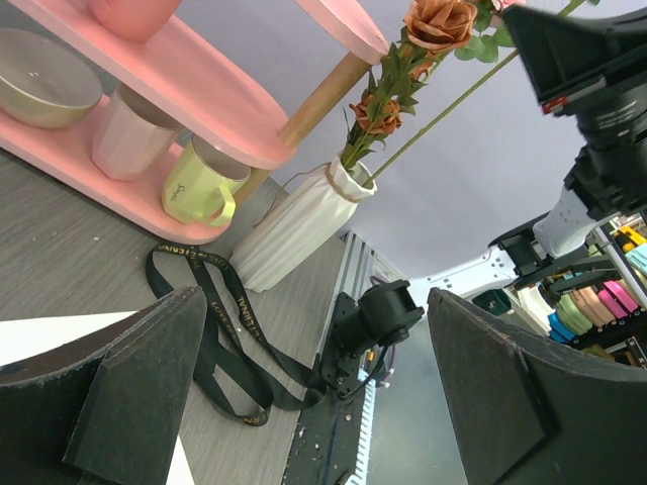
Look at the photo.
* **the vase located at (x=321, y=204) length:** 0.238 meters
